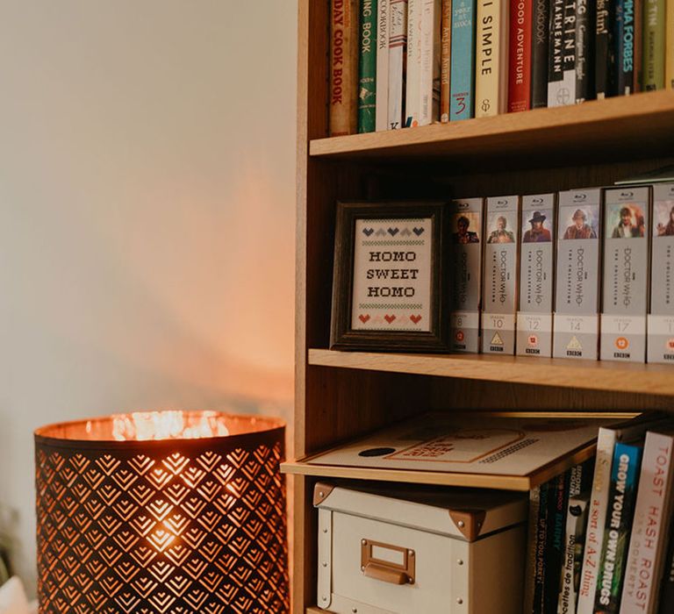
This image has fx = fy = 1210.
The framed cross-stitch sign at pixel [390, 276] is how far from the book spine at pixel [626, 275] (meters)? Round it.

Around 0.3 m.

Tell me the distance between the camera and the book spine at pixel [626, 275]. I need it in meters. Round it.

Around 1.3 m.

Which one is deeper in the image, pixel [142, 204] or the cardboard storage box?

Pixel [142, 204].

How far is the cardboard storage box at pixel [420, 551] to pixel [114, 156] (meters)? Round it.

Around 0.9 m.

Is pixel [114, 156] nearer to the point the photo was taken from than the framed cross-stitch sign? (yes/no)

No.

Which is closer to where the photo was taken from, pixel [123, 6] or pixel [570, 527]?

Pixel [570, 527].

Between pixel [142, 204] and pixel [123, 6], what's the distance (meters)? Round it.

Around 0.3 m.

